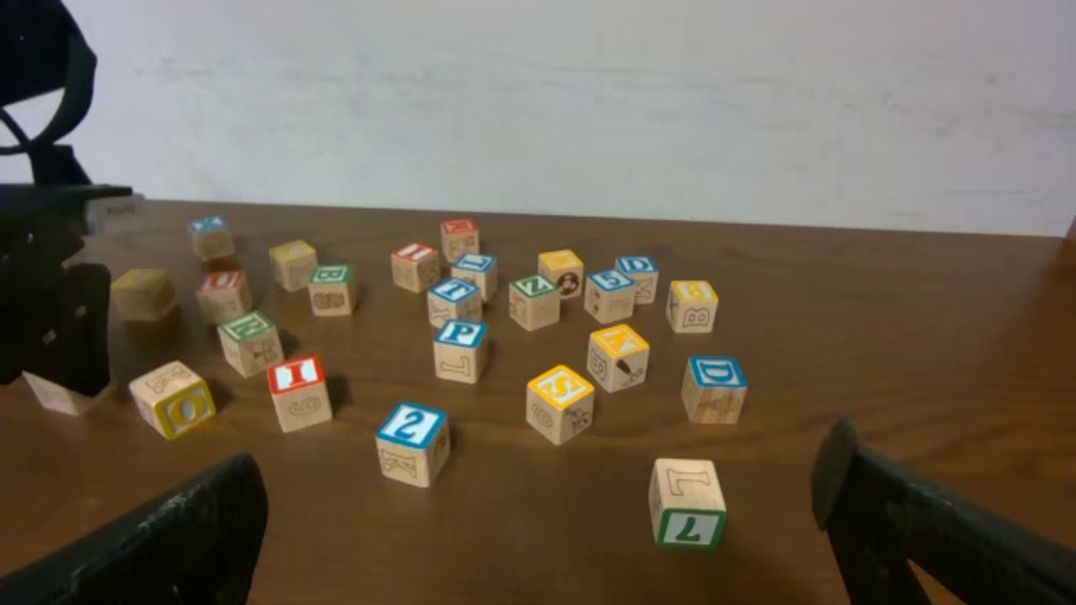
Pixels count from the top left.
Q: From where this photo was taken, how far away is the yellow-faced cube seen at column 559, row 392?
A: 31.2 centimetres.
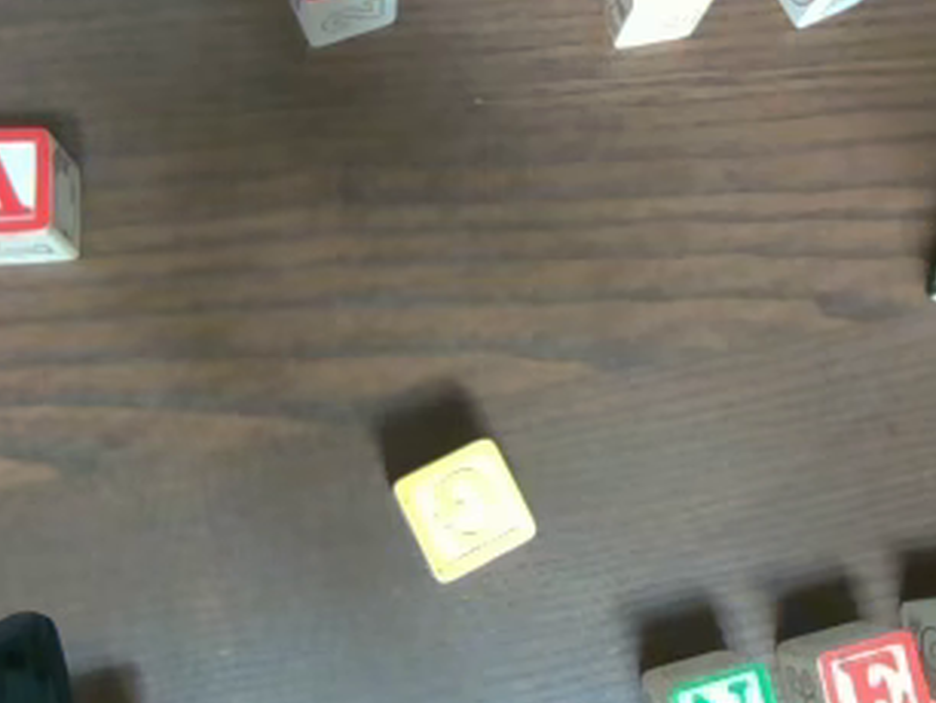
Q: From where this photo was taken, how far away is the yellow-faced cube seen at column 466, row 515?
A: 26.9 centimetres.
